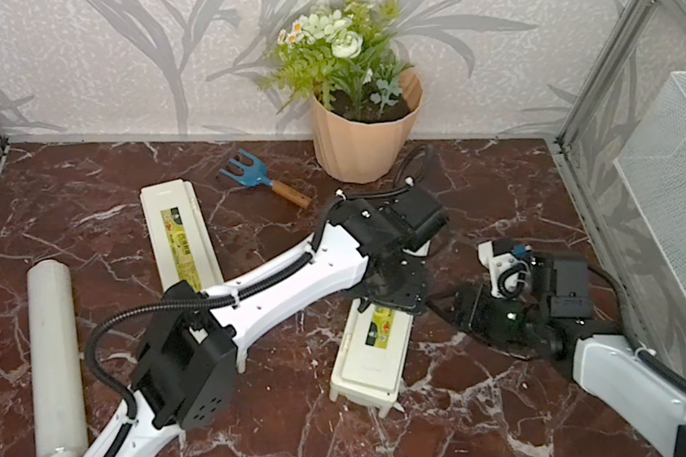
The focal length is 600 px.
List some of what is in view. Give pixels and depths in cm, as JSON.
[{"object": "left plastic wrap roll", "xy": [56, 360], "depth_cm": 88.3}, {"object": "potted green plant", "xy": [366, 113], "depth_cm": 111.1}]
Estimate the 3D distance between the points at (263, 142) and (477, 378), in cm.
59.3
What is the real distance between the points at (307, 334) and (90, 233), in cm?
43.3
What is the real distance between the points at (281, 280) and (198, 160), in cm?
64.0
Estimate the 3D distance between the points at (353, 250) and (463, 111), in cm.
71.6
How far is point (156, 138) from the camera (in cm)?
125.1
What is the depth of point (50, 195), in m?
1.145
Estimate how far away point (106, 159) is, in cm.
120.4
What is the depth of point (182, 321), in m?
0.612
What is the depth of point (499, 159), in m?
1.199
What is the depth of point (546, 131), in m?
1.261
